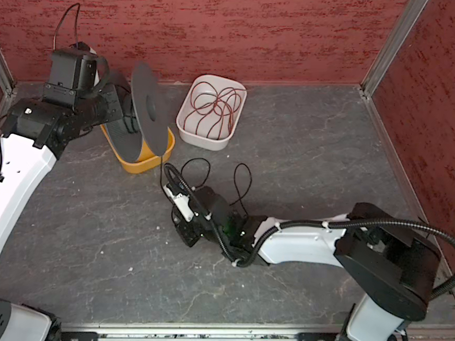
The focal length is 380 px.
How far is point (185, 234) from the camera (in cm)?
80.2
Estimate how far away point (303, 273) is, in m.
0.868
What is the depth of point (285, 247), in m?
0.597
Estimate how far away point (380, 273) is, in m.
0.462
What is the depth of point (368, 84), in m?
1.240
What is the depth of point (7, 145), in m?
0.476
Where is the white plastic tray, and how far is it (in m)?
(211, 105), 1.179 m
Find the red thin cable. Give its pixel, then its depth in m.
(214, 107), 1.175 m
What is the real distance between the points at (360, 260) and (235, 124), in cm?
61.8
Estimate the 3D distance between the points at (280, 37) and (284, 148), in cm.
32.4
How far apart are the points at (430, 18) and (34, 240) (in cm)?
115.3
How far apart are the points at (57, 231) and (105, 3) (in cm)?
61.0
